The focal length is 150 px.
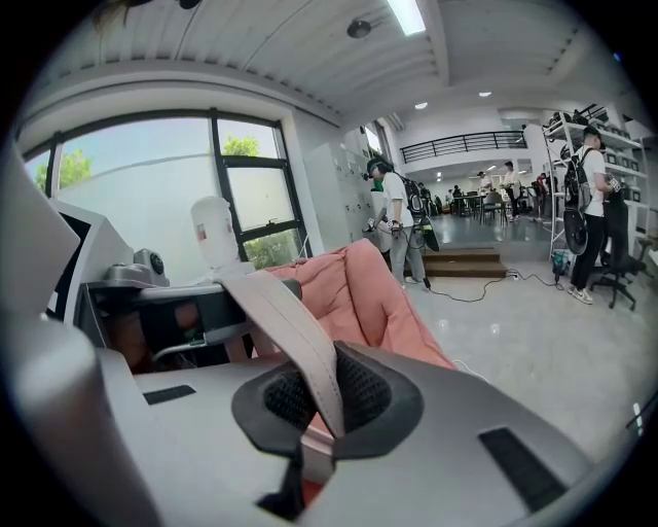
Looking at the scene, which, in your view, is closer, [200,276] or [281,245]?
[200,276]

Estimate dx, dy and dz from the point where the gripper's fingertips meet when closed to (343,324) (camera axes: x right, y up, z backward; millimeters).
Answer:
(48, -162, -452)

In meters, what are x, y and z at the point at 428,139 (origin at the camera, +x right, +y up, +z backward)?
(2.334, 3.124, -2.832)

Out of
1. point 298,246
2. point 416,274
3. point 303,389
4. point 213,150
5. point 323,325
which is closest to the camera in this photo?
point 303,389

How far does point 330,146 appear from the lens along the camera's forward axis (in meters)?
1.48

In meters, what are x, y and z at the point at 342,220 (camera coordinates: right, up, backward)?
(0.113, 0.521, -1.719)

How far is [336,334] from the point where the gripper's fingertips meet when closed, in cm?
48.7

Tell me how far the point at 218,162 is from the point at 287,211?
1.00 m

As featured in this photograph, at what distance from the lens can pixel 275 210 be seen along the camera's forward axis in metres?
1.81

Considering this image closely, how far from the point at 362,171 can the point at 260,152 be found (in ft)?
4.60

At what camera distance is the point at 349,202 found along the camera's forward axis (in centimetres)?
173.7

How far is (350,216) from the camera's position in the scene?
5.752 feet

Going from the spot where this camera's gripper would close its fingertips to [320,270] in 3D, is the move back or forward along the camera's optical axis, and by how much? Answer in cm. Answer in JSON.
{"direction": "forward", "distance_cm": 48.5}

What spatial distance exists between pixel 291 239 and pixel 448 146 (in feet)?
13.65

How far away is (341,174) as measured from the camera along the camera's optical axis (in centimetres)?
163.0

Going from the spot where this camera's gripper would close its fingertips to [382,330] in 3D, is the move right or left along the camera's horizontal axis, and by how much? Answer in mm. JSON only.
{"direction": "right", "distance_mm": 175}

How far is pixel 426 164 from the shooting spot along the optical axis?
3.15 metres

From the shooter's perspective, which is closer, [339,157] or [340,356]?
[340,356]

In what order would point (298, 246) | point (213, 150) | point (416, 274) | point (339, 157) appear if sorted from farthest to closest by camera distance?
1. point (298, 246)
2. point (416, 274)
3. point (339, 157)
4. point (213, 150)

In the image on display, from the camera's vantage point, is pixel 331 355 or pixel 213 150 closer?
pixel 331 355

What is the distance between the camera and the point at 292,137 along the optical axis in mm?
1670

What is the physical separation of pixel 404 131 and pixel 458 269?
12.479 ft

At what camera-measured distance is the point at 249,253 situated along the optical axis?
1655 millimetres

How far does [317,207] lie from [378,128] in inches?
146.24

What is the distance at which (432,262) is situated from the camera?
209.4 cm

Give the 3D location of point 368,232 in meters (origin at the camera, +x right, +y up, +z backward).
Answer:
(0.490, 0.478, -2.086)

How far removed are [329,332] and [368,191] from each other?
213.7cm
